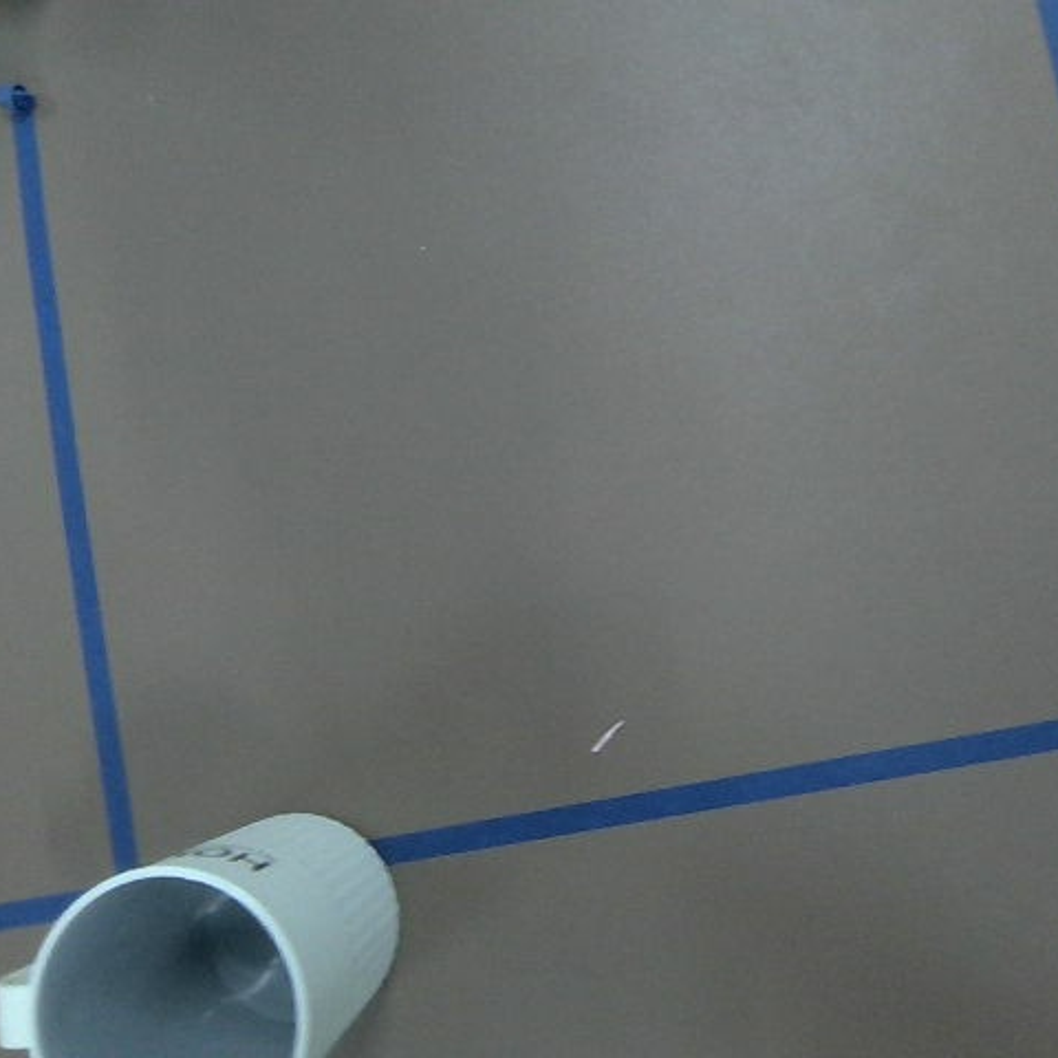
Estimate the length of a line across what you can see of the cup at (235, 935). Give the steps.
Actual size ≈ 11.3 cm
Opposite edges: (47, 935), (395, 935)
Size in pixels = 395 - 47 = 348 px
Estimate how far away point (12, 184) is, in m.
0.416
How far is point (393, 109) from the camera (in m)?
0.395
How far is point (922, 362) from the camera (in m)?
0.358
